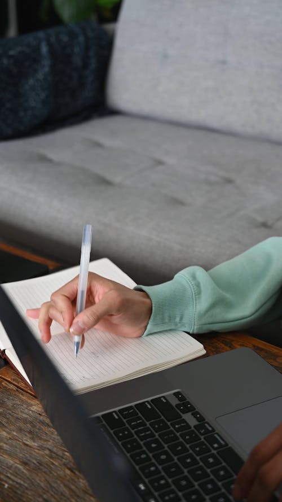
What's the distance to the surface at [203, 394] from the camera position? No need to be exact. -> roughly 94 cm
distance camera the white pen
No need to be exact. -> roughly 96 cm
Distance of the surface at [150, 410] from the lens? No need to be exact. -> roughly 90 cm
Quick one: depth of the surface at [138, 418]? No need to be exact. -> roughly 89 cm
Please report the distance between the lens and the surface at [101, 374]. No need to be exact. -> roughly 96 cm
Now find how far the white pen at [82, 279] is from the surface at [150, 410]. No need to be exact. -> roughly 16 cm
